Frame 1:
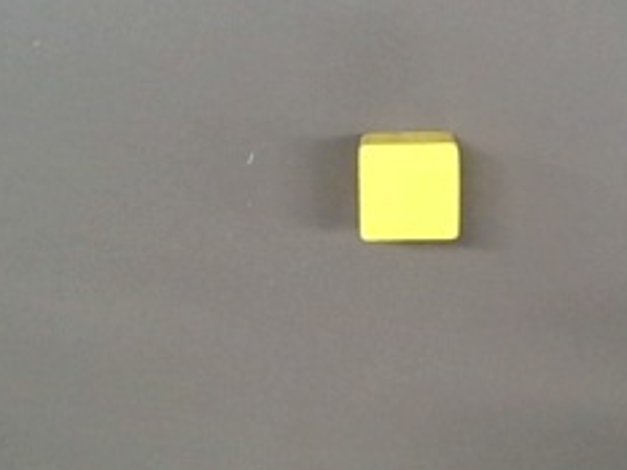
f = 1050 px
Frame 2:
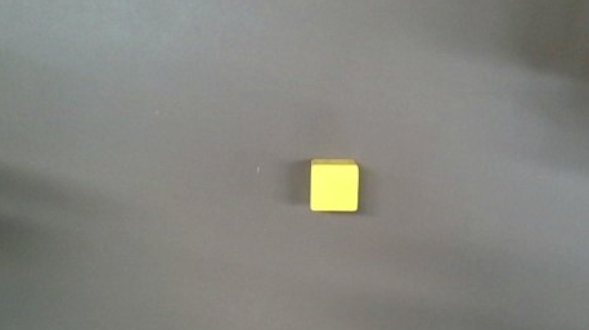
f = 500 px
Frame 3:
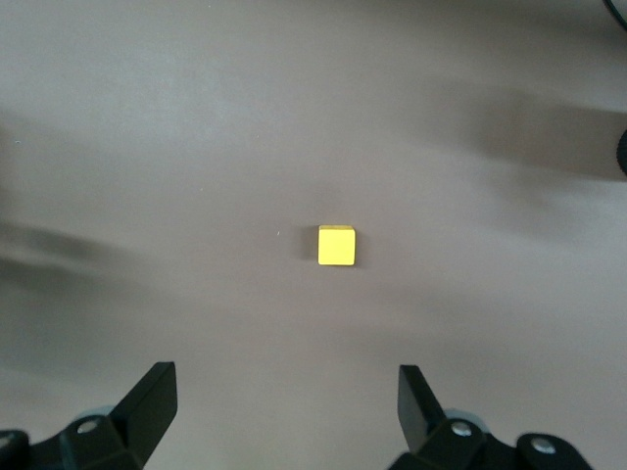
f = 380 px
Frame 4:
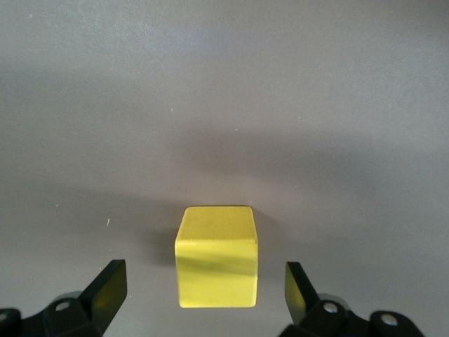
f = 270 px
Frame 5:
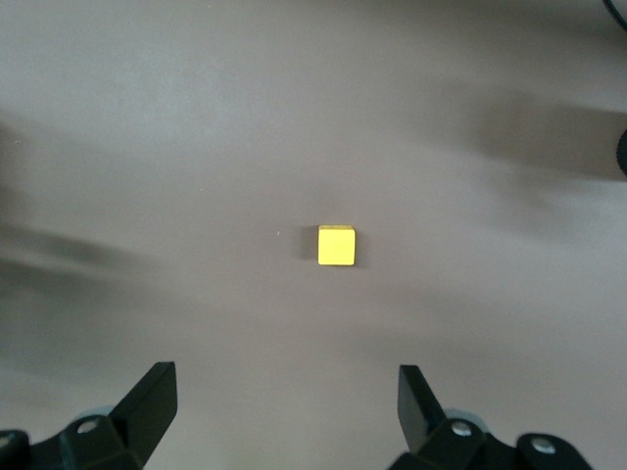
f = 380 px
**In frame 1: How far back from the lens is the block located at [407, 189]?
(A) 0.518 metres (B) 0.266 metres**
A

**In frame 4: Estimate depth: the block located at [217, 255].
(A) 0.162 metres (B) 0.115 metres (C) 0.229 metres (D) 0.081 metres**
A

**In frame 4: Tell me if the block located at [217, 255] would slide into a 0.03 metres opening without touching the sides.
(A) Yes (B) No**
B

